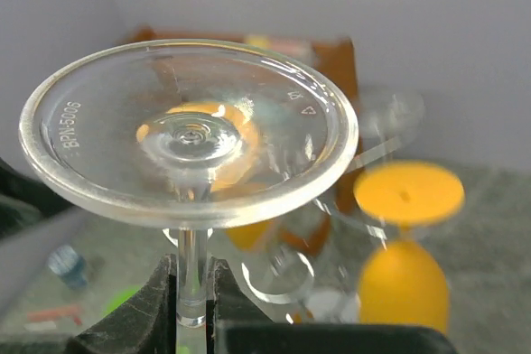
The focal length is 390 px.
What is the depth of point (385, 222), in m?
0.29
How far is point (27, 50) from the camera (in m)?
0.78
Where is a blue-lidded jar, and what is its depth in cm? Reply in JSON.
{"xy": [65, 259], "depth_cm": 79.8}
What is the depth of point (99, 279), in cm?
82.5
